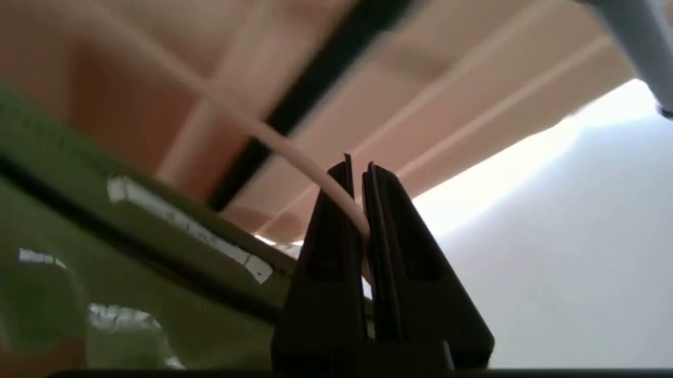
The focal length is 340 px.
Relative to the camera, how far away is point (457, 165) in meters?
0.91

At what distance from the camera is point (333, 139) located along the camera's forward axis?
0.65 meters

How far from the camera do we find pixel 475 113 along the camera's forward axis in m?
0.69

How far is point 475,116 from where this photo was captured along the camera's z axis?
69.5 centimetres

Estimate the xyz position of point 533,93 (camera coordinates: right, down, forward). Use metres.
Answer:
(0.384, -0.184, 0.656)

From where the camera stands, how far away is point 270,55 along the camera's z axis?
385mm

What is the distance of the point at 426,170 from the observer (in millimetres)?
893

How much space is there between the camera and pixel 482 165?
0.92m

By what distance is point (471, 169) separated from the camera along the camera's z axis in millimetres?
938

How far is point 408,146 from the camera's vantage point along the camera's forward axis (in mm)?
755
